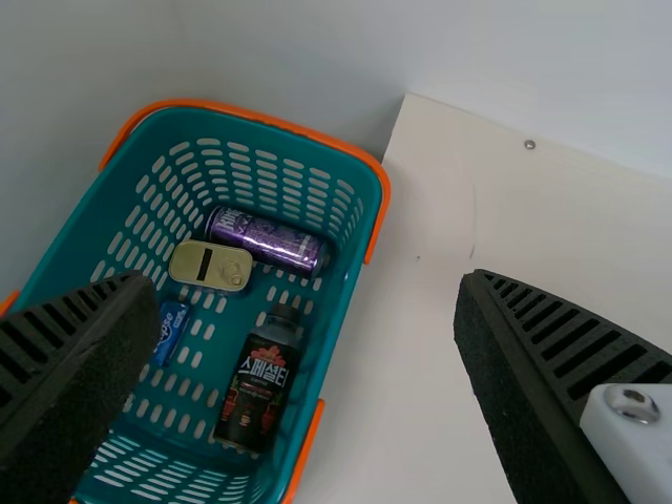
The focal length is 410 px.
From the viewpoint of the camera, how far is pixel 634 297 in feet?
1.463

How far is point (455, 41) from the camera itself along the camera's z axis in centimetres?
44.4

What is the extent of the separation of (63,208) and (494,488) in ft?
1.823

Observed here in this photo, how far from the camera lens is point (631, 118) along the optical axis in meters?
0.455

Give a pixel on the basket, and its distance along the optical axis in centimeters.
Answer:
(362, 247), 37.3 centimeters

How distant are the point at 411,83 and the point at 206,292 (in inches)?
14.86

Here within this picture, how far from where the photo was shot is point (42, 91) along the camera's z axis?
396 mm

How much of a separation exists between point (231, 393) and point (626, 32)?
53.3cm

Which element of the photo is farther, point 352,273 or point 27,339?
point 352,273

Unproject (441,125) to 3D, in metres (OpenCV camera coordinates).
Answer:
(0.132, -0.151, 0.513)

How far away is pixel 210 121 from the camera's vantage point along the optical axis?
0.451m

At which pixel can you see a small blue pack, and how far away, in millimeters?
(169,330), 502 millimeters

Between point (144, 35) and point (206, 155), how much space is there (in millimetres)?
160

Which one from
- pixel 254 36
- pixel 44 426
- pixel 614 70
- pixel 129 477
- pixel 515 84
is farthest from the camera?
pixel 254 36

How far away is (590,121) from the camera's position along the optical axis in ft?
1.559

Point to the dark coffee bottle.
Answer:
(258, 379)

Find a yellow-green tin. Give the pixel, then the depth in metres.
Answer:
(210, 266), 0.514 metres

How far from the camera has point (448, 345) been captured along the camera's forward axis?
40.8cm

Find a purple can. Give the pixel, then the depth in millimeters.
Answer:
(267, 239), 525 millimeters

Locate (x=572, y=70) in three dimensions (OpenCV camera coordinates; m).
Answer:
(0.251, -0.185, 0.430)

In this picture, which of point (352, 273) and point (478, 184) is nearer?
point (352, 273)

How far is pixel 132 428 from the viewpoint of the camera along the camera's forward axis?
473 mm
